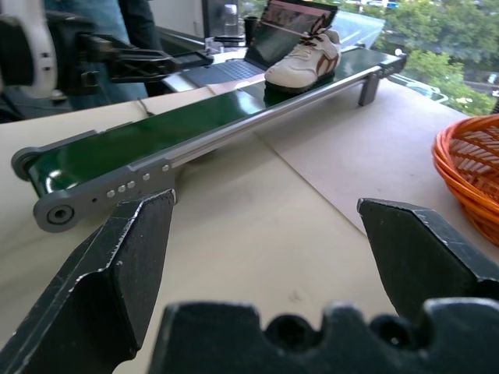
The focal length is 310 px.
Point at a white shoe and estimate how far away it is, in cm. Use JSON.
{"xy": [313, 61], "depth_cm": 40.6}
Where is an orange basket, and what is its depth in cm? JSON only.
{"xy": [466, 147], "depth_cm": 35.0}
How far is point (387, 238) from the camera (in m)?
0.09
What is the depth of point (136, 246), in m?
0.07
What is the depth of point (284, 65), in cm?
40.3
